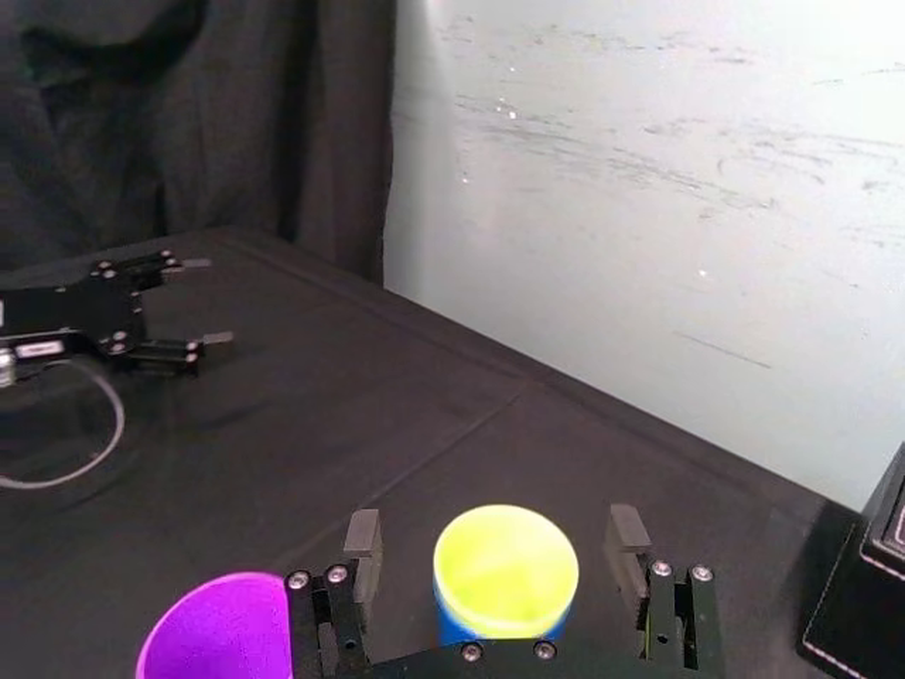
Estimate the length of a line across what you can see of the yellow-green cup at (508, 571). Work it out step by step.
Actual size ≈ 6.5 cm
Opposite edges: (432, 576), (579, 568)
Size in pixels = √((579 − 432)² + (576 − 568)²) = 147 px
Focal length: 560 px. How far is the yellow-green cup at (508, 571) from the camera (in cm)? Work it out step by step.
Distance from the camera = focal length × actual size / size in pixels = 560 × 6.5 / 147 = 24.8 cm
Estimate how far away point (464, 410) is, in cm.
49.1
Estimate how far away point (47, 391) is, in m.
0.48
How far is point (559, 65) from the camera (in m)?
0.72
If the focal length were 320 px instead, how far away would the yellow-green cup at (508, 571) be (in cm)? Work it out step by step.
Distance from the camera = focal length × actual size / size in pixels = 320 × 6.5 / 147 = 14.1 cm
